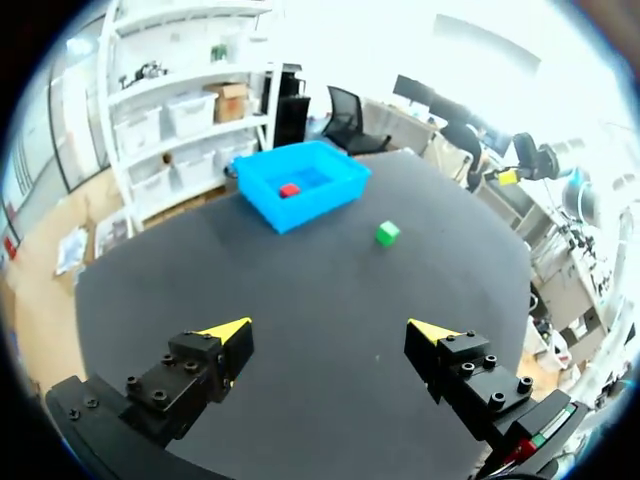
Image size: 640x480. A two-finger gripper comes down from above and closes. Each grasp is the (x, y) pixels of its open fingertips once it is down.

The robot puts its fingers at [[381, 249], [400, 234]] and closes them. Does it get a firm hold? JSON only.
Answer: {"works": true}

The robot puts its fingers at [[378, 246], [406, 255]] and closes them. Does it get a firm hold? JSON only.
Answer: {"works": false, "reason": "misses"}

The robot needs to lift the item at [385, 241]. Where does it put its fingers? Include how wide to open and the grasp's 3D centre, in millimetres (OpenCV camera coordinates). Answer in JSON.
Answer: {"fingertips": [[371, 232], [398, 241]], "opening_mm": 56, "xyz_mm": [107, -14, 390]}

